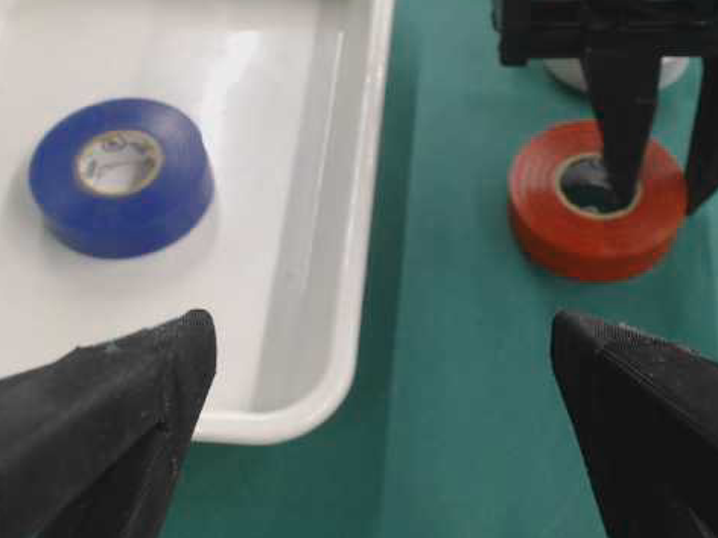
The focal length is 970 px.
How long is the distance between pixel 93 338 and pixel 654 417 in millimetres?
312

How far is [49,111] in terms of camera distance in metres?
0.464

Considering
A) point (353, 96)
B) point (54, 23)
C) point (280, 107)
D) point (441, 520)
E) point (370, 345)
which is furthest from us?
point (54, 23)

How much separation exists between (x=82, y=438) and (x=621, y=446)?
0.072m

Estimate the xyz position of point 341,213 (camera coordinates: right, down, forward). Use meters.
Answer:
(-0.007, -0.022, 0.383)

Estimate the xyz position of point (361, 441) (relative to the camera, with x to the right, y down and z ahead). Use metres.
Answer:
(0.001, 0.065, 0.363)

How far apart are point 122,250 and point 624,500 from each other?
30.8cm

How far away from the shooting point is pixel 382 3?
43.9 cm

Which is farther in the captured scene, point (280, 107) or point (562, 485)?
point (280, 107)

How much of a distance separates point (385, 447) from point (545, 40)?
158 mm

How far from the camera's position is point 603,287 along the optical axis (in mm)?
400

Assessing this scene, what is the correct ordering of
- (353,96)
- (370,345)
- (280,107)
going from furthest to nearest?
(280,107)
(353,96)
(370,345)

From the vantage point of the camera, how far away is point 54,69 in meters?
0.480

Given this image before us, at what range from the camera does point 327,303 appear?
36.6 centimetres

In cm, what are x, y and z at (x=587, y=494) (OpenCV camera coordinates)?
(8.3, 8.2, 34.9)

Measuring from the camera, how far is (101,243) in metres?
0.403

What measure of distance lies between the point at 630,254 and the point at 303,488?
0.159 meters

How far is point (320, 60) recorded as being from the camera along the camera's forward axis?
478 mm

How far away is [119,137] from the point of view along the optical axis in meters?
0.426

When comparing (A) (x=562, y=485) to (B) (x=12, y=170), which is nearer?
(A) (x=562, y=485)

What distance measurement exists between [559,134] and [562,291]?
73 mm

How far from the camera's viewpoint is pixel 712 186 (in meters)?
0.384

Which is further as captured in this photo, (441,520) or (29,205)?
(29,205)
